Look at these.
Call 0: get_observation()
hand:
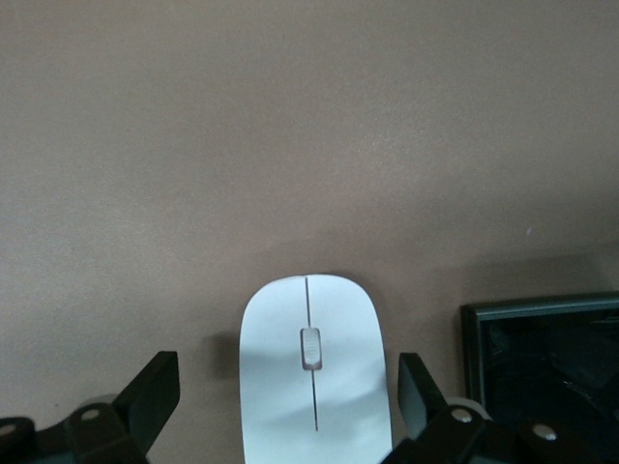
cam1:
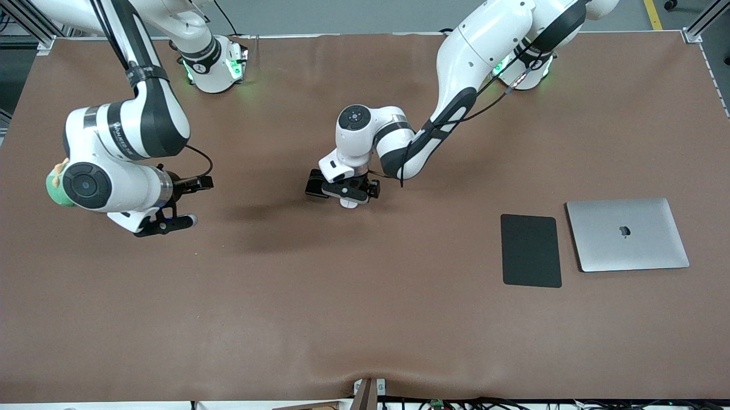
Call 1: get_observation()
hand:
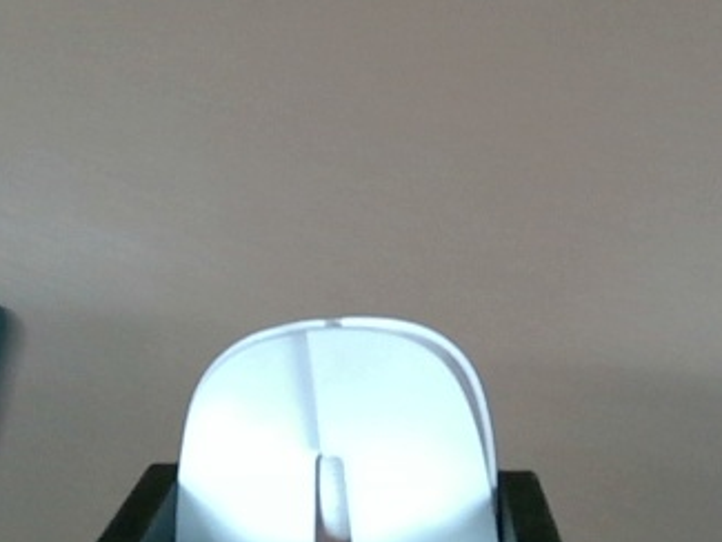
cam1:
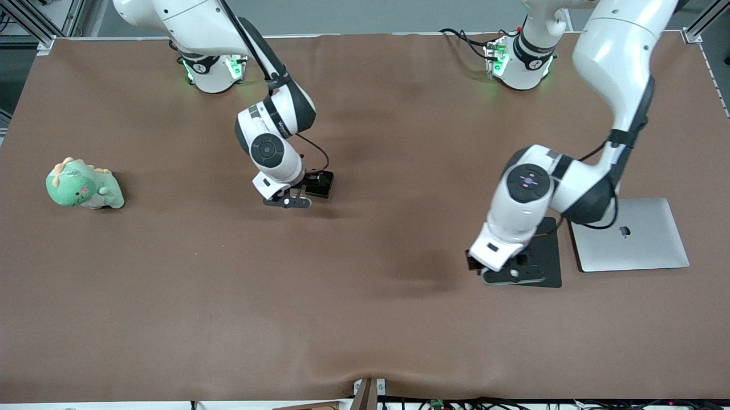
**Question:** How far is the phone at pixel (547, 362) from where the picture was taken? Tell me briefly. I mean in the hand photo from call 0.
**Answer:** Roughly 15.0 centimetres from the viewpoint.

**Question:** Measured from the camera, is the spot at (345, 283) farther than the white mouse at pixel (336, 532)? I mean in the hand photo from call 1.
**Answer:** yes

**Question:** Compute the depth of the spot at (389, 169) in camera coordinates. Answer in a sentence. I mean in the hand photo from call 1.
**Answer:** The spot at (389, 169) sits about 32.9 centimetres away.

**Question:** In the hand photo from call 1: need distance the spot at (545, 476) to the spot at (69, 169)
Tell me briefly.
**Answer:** 21.5 centimetres or so.

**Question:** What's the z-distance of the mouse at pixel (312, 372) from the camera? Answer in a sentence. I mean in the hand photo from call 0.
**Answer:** It's roughly 13.8 centimetres from the lens.

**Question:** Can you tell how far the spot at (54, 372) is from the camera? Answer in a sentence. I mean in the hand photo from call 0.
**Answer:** I'd estimate 16.0 centimetres.

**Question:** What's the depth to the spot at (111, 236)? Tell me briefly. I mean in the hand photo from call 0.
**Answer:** 16.0 centimetres or so.

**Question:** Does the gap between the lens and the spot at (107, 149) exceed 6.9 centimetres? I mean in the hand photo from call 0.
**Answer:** yes

